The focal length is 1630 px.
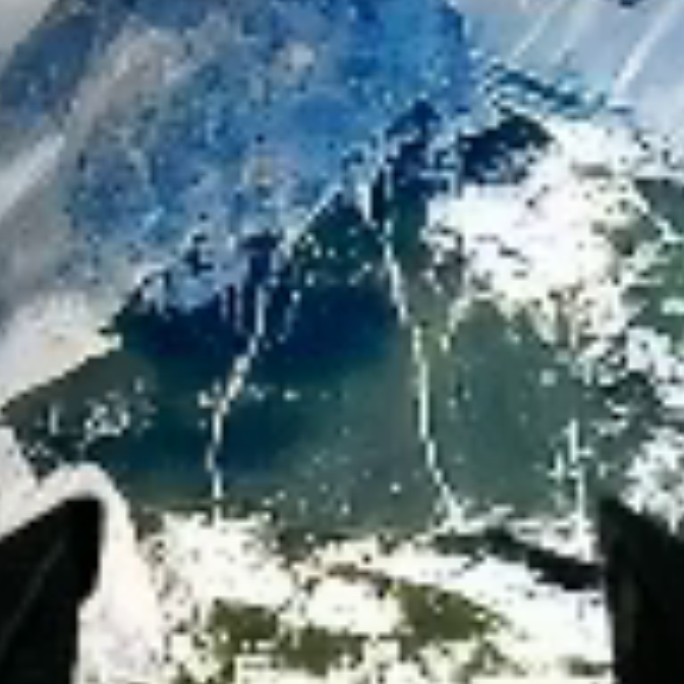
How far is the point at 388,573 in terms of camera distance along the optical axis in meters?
0.559

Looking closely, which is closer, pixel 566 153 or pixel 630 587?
pixel 630 587

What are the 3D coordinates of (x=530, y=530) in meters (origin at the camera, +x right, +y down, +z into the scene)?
(0.063, 0.063, 0.546)

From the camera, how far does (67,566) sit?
15.2 centimetres

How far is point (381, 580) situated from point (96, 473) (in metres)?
0.118

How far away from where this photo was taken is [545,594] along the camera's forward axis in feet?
1.772

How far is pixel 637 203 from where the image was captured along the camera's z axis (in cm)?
55.5

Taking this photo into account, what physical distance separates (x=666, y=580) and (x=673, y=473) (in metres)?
0.398

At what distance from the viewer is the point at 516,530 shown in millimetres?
547

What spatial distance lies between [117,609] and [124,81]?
0.204 meters

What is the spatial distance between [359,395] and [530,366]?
62mm

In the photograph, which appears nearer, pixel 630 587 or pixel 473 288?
pixel 630 587

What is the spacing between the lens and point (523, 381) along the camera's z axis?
0.556 m

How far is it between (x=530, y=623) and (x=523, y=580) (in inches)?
0.56

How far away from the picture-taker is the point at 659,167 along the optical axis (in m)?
0.555

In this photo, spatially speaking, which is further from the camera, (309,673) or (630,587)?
(309,673)

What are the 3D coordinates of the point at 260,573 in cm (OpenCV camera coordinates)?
(-2.9, 8.2, 57.5)

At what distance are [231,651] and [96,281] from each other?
0.151 m

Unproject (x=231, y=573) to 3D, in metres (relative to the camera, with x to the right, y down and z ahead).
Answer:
(-0.039, 0.082, 0.579)

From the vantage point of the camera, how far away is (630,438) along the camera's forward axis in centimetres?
54.0

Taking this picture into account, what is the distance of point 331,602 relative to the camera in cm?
56.4
